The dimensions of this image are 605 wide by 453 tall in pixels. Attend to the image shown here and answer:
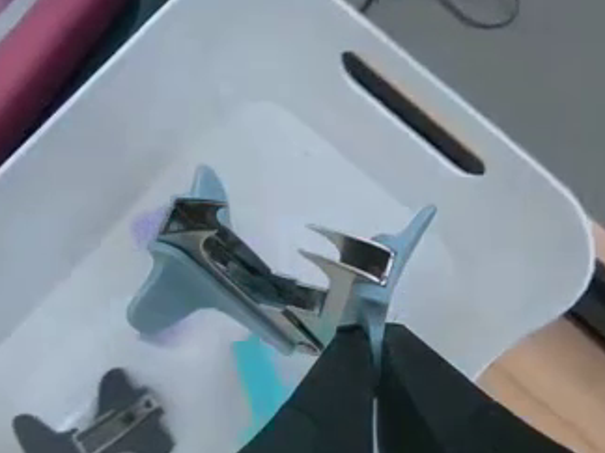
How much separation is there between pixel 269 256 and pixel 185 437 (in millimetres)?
73

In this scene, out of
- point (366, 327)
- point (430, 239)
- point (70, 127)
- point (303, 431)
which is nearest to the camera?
point (303, 431)

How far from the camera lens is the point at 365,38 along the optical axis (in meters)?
0.18

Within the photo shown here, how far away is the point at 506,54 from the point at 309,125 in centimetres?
107.8

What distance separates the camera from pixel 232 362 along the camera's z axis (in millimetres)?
225

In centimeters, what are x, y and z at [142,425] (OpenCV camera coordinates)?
(-5.7, 7.2, 21.6)

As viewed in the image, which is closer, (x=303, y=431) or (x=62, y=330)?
(x=303, y=431)

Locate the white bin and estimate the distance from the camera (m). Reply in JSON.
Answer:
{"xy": [506, 226], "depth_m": 0.189}

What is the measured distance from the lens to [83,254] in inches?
8.86

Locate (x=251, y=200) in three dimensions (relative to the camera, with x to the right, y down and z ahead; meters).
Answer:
(-0.020, -0.010, 0.234)

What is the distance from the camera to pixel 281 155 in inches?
9.34

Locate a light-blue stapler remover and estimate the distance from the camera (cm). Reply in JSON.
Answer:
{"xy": [247, 273], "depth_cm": 13.0}

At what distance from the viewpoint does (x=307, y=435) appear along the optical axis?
0.07m

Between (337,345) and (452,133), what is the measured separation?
0.11 metres

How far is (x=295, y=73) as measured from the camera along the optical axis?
21.2cm

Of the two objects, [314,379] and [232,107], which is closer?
[314,379]

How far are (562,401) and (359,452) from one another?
0.655ft

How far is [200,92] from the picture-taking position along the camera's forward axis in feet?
0.72

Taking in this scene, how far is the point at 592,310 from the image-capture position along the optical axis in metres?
0.23
